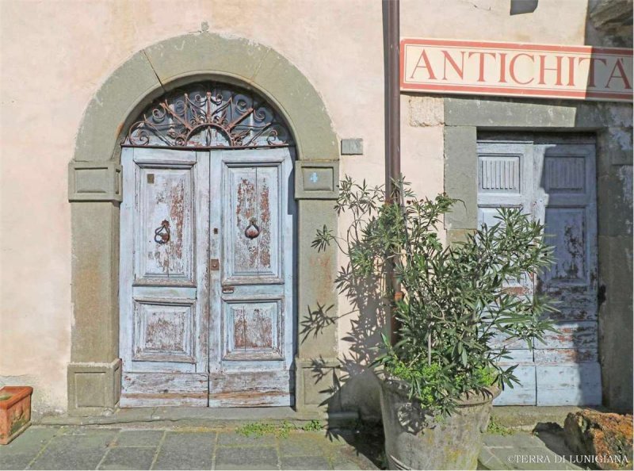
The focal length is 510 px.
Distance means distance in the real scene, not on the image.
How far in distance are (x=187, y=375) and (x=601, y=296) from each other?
342 cm

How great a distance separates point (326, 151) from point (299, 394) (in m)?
1.87

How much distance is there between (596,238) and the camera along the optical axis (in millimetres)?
4207

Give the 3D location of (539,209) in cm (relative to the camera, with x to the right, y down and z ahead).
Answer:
(183, -21, 419)

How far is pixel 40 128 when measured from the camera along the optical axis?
12.8ft

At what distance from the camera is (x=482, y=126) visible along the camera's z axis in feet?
13.2

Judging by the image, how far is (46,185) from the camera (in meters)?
3.90

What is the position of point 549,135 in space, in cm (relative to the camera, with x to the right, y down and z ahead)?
(192, -82, 421)

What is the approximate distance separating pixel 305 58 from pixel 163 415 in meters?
2.94

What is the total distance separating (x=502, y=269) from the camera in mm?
3100

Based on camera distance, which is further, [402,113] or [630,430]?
[402,113]

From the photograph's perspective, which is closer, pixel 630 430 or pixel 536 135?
pixel 630 430

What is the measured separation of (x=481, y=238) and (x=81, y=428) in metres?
3.17

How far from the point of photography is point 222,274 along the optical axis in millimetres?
4094

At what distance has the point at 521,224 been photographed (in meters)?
3.18

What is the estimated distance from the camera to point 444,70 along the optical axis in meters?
3.92

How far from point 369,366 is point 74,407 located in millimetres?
2289

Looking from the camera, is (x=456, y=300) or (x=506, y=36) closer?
(x=456, y=300)

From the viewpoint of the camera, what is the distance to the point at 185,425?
12.5 feet

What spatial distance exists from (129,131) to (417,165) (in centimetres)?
228

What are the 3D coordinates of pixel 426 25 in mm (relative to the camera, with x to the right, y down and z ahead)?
(847, -1618, 3939)
